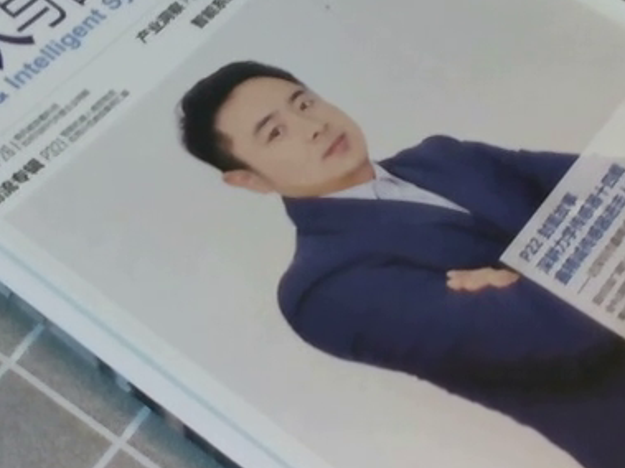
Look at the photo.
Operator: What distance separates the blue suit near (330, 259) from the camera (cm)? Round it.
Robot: 32 cm from the camera.
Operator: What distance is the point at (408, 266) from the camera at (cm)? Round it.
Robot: 32 cm or so.
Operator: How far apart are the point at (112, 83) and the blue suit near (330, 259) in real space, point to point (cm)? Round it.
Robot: Roughly 10 cm.
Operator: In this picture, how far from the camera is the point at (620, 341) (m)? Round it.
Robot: Estimated at 0.31 m.
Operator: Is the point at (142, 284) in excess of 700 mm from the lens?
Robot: no
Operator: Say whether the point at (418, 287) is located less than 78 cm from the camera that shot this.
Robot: yes
